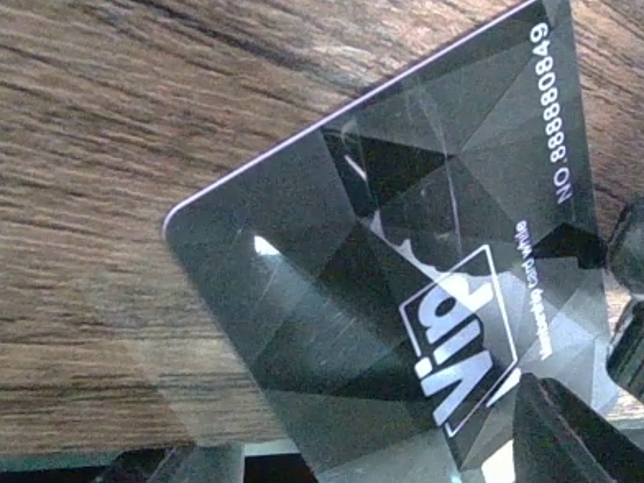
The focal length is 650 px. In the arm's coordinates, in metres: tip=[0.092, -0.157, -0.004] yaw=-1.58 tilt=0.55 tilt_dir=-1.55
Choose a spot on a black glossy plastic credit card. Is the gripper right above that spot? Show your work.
Black glossy plastic credit card: at (395, 263)
Where the gripper would land: (378, 417)
Offset right in the picture ≈ 0.000 m
Offset up in the picture ≈ 0.029 m
Picture right, in the arm's axes = (cos(yaw), sin(yaw)) = (cos(-1.58), sin(-1.58)) = (-0.009, -1.000)
Picture up, in the arm's axes = (-sin(yaw), cos(yaw)) = (1.000, -0.009)
Move = offset right · picture right + offset up · picture up = 0.000 · (-0.009, -1.000) + 0.029 · (1.000, -0.009) = (0.029, 0.000) m
Target = tip + move = (0.092, -0.157) + (0.029, 0.000) = (0.121, -0.157) m
Length of the move = √(0.029² + 0.000²) = 0.029 m
Lined up (within 0.02 m)? 0.029 ≥ 0.02, so no
